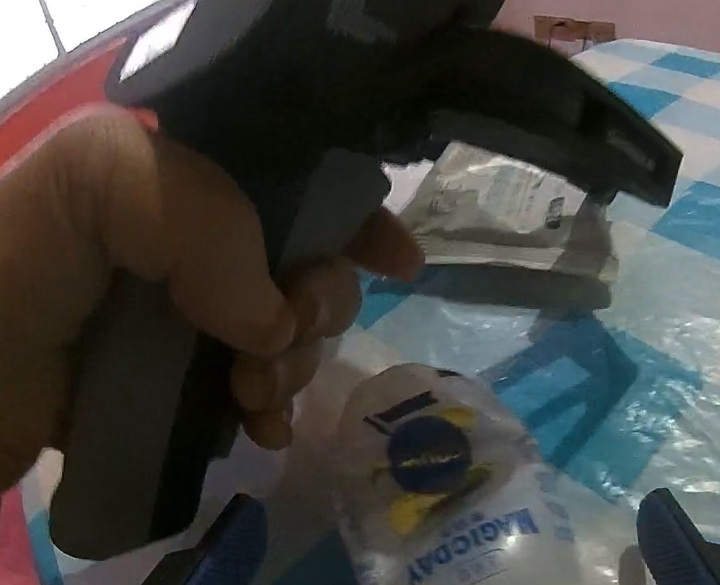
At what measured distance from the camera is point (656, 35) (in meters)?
1.175

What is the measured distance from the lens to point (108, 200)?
2.96 inches

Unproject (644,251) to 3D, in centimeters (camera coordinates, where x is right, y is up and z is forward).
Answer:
(11.2, 2.0, 17.5)

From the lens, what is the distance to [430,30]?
7.8 cm

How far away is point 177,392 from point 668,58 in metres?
0.442

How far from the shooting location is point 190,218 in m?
0.079

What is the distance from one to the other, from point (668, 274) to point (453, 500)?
0.122m

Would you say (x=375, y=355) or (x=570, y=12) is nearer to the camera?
(x=375, y=355)

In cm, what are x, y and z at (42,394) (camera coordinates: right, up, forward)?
(-6.9, -1.8, 8.8)

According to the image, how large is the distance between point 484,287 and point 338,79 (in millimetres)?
133

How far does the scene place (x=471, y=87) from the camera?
0.291ft

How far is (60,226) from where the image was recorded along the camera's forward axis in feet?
0.243

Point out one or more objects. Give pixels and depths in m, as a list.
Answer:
- white wrapper (453, 521): 0.105 m

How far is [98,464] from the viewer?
87mm

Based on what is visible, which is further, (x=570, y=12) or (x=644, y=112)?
(x=570, y=12)

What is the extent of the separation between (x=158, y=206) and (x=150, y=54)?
0.114 ft

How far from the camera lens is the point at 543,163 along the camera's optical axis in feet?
0.386

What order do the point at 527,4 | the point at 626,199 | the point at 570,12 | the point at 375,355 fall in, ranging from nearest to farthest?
the point at 375,355 → the point at 626,199 → the point at 570,12 → the point at 527,4
